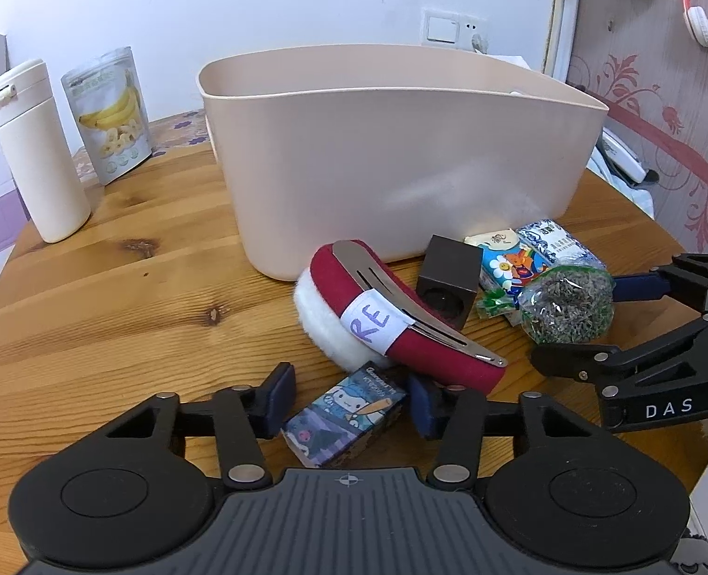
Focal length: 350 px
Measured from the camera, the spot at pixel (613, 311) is 16.0 centimeters away.
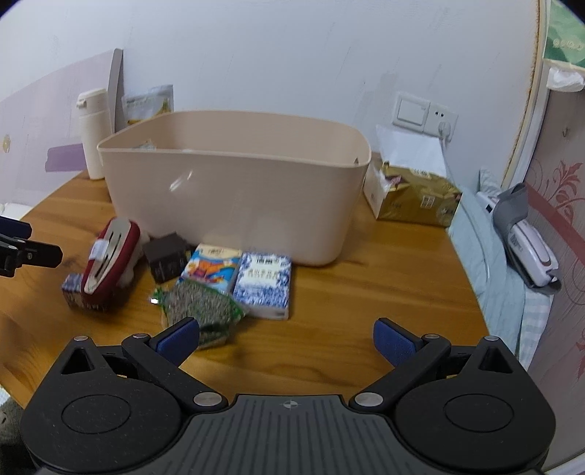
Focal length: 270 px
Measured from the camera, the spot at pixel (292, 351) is 21.2 centimeters away.
